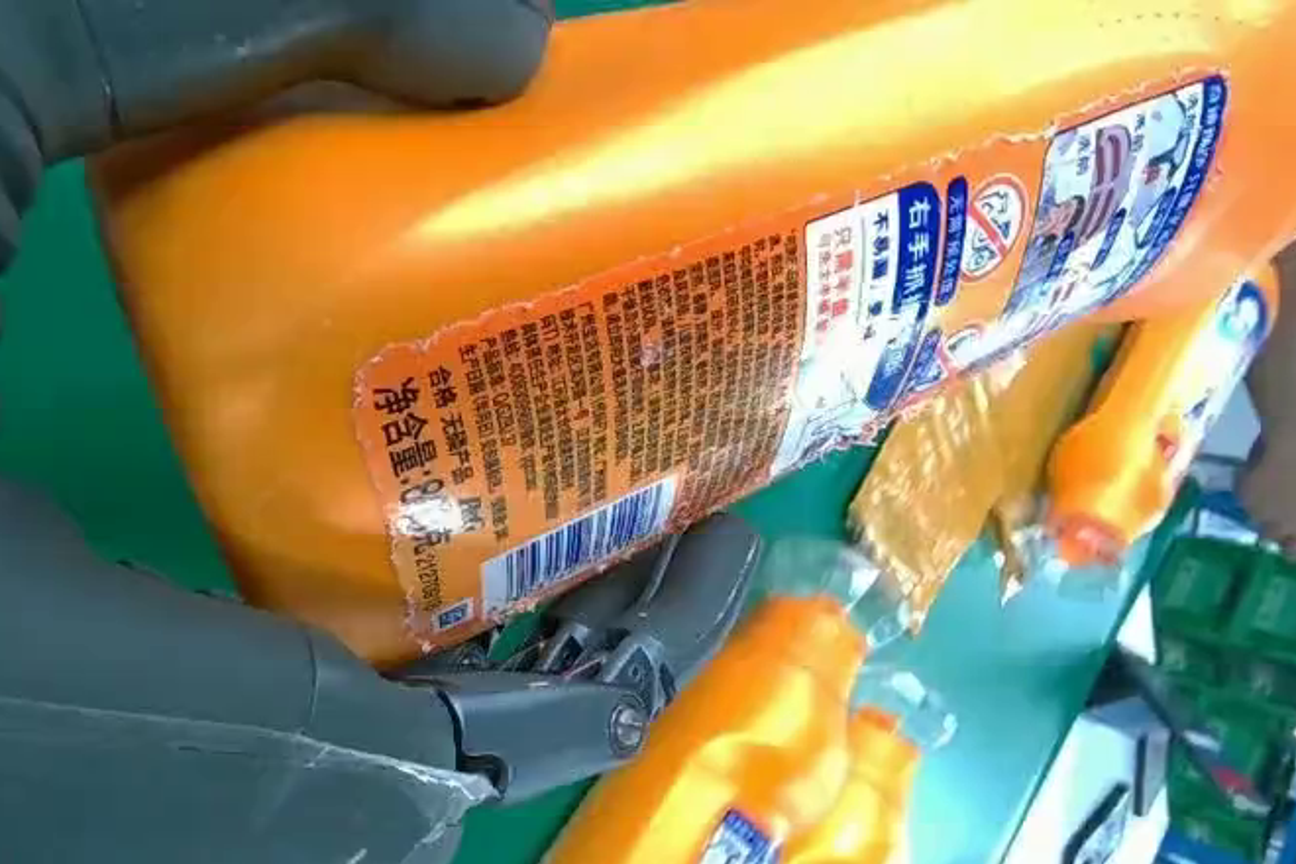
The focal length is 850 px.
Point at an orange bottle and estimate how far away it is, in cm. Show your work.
Pixel: (1124, 456)
Opposite edges: (1106, 379), (1205, 435)
Apparent size = √((1205 - 1106)² + (435 - 379)²) = 114 px
Real size ≈ 7.0 cm
Distance from the camera = focal length · real size / apparent size = 850 · 7.0 / 114 = 52.2 cm
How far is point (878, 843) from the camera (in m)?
0.38
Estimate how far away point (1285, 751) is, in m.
2.26
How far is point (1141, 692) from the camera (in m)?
0.76
